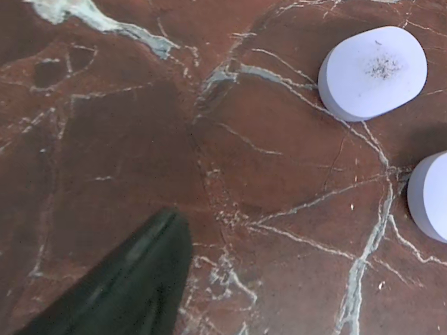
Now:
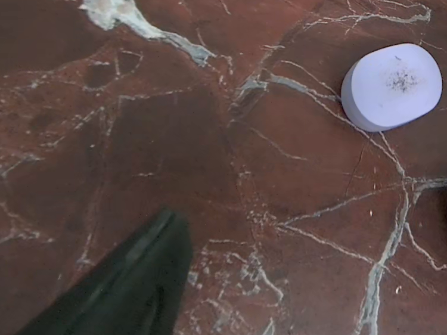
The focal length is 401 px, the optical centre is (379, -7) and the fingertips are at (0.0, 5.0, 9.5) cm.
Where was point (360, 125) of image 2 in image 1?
[339, 115]
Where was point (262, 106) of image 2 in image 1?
[232, 100]
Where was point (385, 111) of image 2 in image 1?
[364, 100]
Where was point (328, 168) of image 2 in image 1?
[304, 162]
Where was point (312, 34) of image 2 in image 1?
[286, 19]
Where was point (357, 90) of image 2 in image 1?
[334, 79]
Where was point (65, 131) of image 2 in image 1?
[11, 136]
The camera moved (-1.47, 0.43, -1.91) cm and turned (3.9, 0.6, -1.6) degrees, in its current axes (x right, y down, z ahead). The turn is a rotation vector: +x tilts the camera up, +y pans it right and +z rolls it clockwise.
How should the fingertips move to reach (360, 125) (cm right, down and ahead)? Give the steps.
Match in image 1: (339, 115)
Lens distortion: small
Corrected for the turn = (339, 115) rotated by (-3.9, -0.6, 1.6) degrees = (330, 144)
Parallax in x = 330 − 360 = -30 px
Pixels from centre = 330 − 379 = -49 px
Depth = (focal length × move right − pixels from centre × move ahead) ÷ parallax = (401 × (-1.47) − (-49) × (-1.91)) ÷ (-30) = (-589.47 − 93.59) ÷ (-30) = -683.06 ÷ (-30) = 22.8 cm
Right of the camera ≈ -1.1 cm
Down from the camera ≈ 7.0 cm
From the fingertips = (right, down, depth) − fingertips = (-1.1, 7.0, 22.8) − (0.0, 5.0, 9.5) = (-1.1, 2.0, 13.3) cm
Between the fingers? no
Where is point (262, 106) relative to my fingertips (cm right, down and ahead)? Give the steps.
Match in image 1: (232, 100)
Lens distortion: small
Corrected for the turn = (232, 100) rotated by (-3.9, -0.6, 1.6) degrees = (221, 126)
Parallax in x = 221 − 262 = -41 px
Pixels from centre = 221 − 379 = -158 px
Depth = (focal length × move right − pixels from centre × move ahead) ÷ parallax = (401 × (-1.47) − (-158) × (-1.91)) ÷ (-41) = (-589.47 − 301.78) ÷ (-41) = -891.25 ÷ (-41) = 21.7 cm
Right of the camera ≈ -6.3 cm
Down from the camera ≈ 5.7 cm
From the fingertips = (right, down, depth) − fingertips = (-6.3, 5.7, 21.7) − (0.0, 5.0, 9.5) = (-6.3, 0.7, 12.2) cm
Between the fingers? no
